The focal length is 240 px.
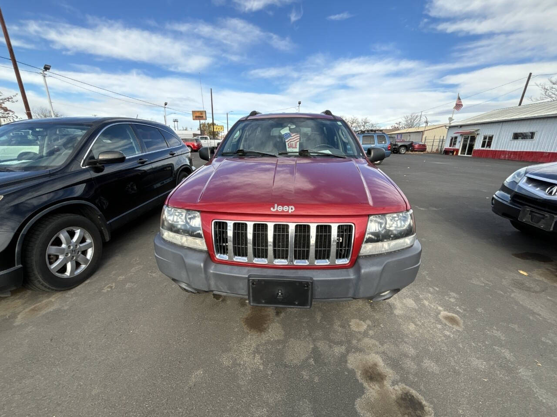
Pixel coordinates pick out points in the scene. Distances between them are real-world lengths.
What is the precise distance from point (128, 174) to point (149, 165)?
531 mm

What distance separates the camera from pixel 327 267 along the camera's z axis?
1.62 m

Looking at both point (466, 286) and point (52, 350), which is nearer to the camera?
point (52, 350)

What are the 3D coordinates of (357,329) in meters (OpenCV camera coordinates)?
(0.64, 0.99, 1.98)

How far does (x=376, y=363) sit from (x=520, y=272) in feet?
8.19

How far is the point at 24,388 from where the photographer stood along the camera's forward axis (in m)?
1.50

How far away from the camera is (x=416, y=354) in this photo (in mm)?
1750

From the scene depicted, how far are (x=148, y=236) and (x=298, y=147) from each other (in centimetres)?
273

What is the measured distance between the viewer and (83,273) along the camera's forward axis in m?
2.60

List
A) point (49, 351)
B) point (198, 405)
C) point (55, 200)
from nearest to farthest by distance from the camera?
point (198, 405) → point (49, 351) → point (55, 200)

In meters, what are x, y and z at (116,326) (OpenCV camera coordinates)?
(-1.33, 0.97, 2.00)

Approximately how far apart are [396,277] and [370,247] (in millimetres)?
263

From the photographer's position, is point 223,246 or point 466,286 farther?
point 466,286

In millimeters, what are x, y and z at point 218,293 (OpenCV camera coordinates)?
(-407, 579, 1662)

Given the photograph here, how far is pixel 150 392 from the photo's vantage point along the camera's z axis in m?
1.49

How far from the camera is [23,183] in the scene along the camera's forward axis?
2158mm

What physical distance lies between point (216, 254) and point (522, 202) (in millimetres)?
3867

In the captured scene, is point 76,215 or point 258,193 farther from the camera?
point 76,215

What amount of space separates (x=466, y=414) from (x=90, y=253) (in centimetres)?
347

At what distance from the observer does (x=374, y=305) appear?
2.28m

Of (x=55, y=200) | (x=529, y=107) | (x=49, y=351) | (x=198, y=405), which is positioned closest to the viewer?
(x=198, y=405)

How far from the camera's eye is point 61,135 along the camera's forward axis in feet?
9.64

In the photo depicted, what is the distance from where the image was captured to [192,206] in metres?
1.67
